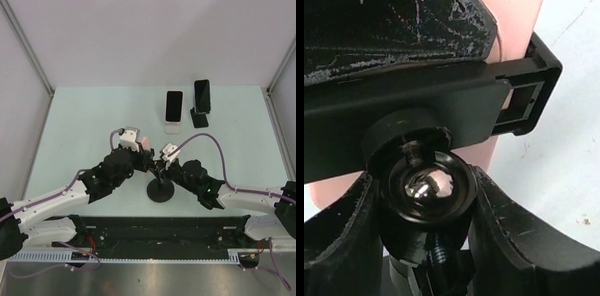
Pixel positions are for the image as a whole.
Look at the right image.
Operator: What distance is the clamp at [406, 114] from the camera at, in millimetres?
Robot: about 120 mm
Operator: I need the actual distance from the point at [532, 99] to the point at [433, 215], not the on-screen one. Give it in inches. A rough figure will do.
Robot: about 2 in
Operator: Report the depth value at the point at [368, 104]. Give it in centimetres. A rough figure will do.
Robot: about 11 cm
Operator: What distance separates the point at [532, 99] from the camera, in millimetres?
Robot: about 145 mm
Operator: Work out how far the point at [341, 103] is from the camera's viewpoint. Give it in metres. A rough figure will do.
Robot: about 0.11 m
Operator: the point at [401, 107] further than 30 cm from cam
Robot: no
